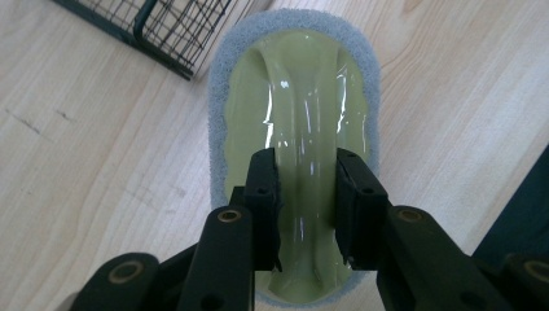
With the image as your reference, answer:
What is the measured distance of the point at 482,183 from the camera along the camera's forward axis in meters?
0.190

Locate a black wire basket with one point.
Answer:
(162,29)

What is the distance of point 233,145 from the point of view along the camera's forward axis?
101 mm

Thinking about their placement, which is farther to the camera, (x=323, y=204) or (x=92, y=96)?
(x=92, y=96)

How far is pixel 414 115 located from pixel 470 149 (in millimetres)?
44

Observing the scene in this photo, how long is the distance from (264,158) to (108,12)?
18.4 cm

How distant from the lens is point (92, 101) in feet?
0.653

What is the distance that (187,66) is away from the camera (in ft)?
0.614

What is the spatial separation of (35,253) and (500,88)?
34.9 centimetres

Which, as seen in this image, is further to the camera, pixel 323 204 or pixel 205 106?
pixel 205 106

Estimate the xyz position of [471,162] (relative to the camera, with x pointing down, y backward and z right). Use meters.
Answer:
(0.005, -0.190, 0.134)

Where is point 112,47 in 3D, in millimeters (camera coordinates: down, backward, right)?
(-76, -196, -114)

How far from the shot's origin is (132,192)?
202 millimetres

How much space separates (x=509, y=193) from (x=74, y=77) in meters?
0.313

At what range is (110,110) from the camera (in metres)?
0.199

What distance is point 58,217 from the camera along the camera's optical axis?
0.672 feet

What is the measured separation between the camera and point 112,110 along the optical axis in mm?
199
